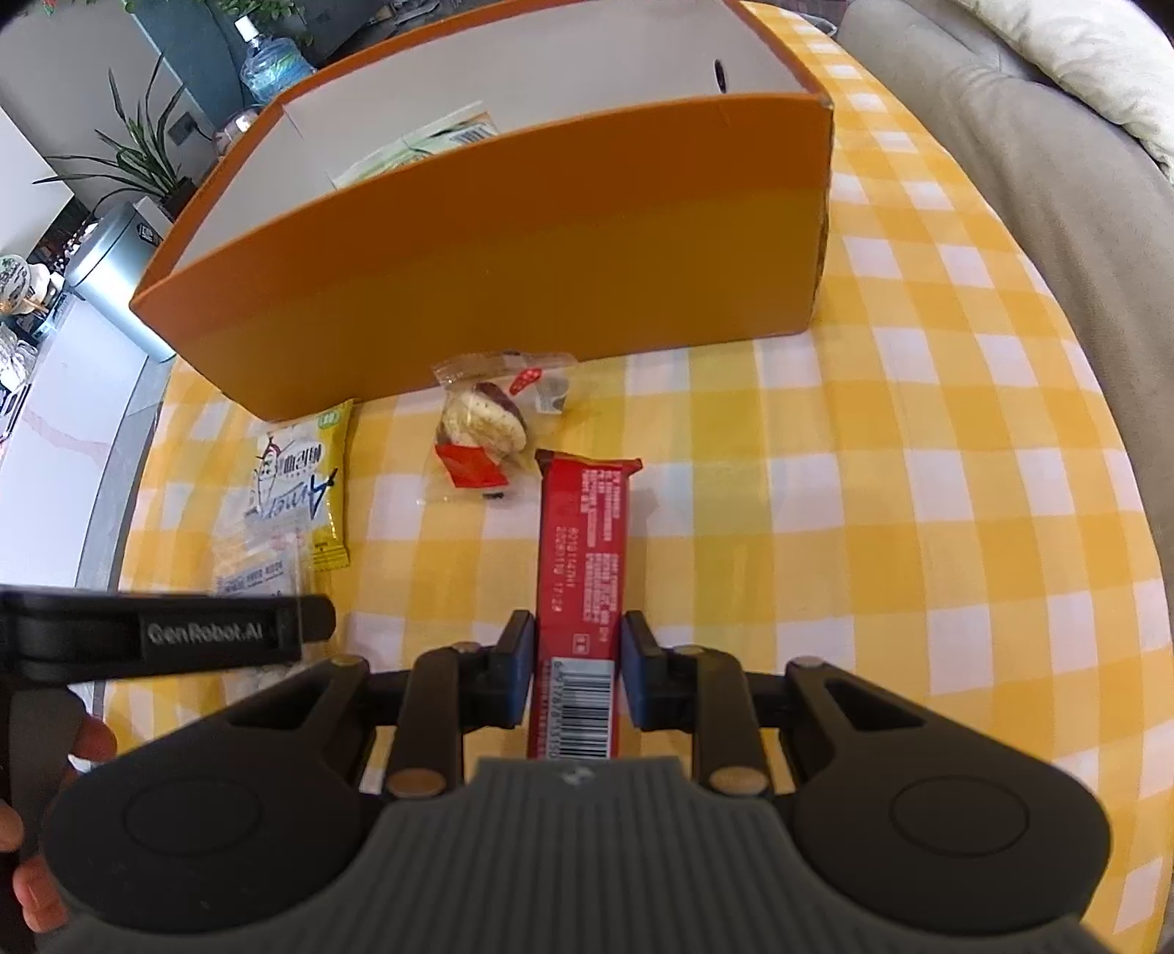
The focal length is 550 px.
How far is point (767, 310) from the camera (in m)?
0.209
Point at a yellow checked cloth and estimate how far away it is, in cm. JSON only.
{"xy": [917, 514], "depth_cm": 17.8}
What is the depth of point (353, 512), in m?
0.239
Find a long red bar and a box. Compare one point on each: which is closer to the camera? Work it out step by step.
Long red bar: pixel (582, 544), depth ≈ 14.8 cm
Box: pixel (513, 258), depth ≈ 18.4 cm
Comparison: 14.8 < 18.4
Closer: long red bar
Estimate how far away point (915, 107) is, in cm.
42.4
